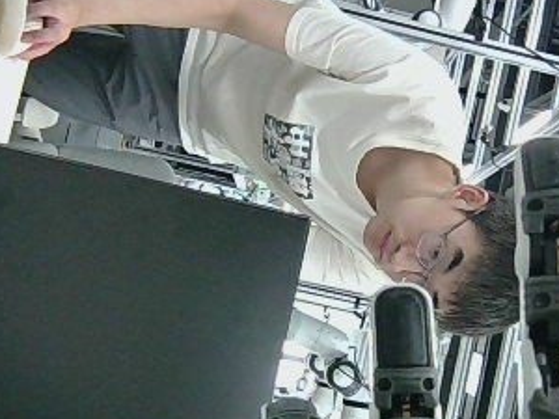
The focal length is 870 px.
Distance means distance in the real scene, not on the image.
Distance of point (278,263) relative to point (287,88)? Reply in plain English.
Roughly 901 millimetres in a straight line.
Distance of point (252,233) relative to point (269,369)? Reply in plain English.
Roughly 104 millimetres in a straight line.
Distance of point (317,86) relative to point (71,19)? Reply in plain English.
Roughly 413 millimetres in a straight line.
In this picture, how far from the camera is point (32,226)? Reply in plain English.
616 millimetres.
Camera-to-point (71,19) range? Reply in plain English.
Around 1213 millimetres.
